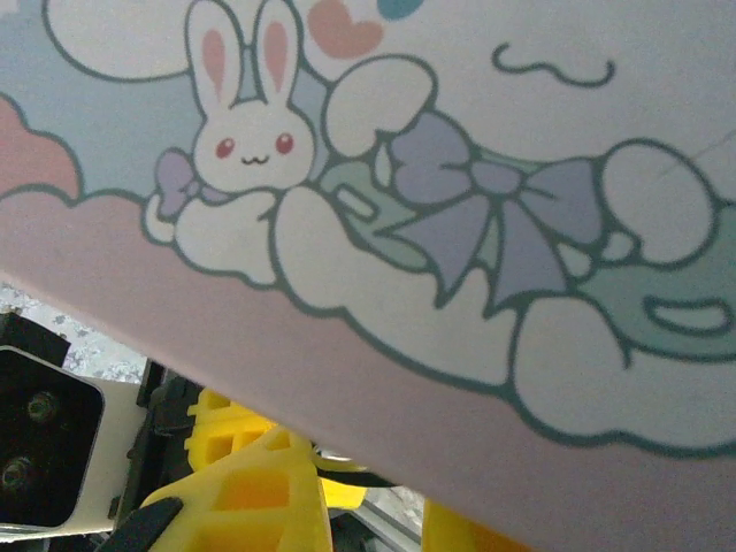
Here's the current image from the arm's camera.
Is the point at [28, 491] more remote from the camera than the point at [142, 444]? No
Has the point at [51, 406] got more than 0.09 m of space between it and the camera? Yes
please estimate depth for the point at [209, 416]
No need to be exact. The camera is 0.15 m from the point at [209, 416].
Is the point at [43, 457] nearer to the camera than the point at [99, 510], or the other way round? Closer: the point at [43, 457]
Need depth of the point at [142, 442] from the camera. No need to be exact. Looks like 0.16 m.
